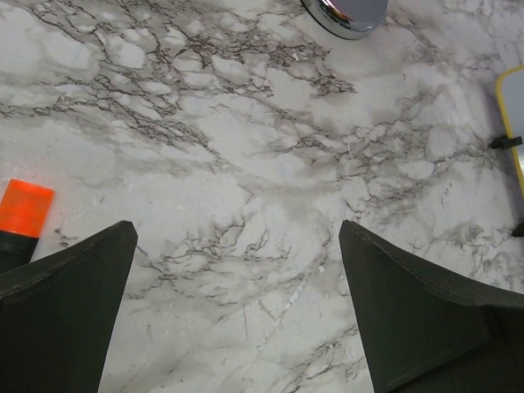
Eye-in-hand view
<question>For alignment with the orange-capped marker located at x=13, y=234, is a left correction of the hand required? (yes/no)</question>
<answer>yes</answer>
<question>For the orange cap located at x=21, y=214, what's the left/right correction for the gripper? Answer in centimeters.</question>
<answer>13.8 centimeters to the left or so.</answer>
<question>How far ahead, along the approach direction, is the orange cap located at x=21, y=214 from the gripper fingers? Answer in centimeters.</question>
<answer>4.3 centimeters more.</answer>
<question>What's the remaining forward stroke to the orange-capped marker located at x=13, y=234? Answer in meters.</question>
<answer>0.031 meters along the approach axis.</answer>
